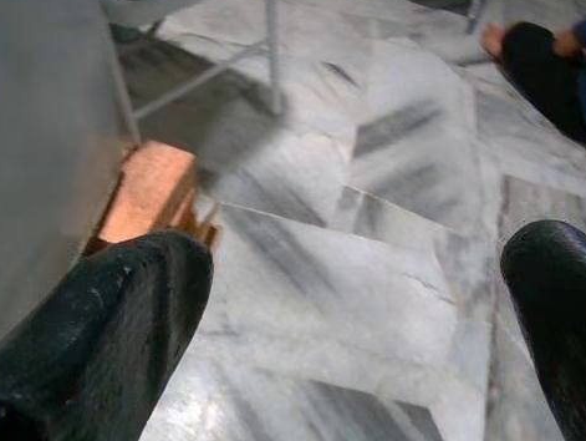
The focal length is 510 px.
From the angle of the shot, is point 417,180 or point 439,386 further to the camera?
point 417,180

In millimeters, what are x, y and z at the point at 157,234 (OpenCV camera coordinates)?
(-26, 3, 98)

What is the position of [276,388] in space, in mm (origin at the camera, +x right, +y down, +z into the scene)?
(-25, 266, 802)

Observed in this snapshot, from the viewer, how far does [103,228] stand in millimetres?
695

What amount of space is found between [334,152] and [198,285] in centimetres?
106.1

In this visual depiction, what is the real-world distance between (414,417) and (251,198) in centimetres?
50.4

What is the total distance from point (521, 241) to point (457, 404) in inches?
32.22

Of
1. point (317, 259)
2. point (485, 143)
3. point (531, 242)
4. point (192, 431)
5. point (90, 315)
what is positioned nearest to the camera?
point (90, 315)

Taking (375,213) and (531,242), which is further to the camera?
(375,213)

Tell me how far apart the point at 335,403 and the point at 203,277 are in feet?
2.459

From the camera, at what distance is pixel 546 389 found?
9.0 cm

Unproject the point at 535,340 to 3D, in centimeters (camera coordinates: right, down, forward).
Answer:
(4.6, 2.3, 9.3)

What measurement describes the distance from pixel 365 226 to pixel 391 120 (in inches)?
14.34

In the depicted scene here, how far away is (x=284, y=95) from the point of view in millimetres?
1243

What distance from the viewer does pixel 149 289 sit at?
0.252 feet

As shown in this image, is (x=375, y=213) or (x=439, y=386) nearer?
(x=439, y=386)

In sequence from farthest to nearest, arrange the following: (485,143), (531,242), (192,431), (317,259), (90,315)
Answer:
(485,143) → (317,259) → (192,431) → (531,242) → (90,315)

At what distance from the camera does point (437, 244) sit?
40.50 inches

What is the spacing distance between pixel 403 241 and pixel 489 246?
0.193 meters

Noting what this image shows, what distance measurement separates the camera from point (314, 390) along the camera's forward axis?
80.8 cm

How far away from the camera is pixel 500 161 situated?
1.234 meters

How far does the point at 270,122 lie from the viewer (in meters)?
1.169

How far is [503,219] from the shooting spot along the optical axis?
110.6 cm
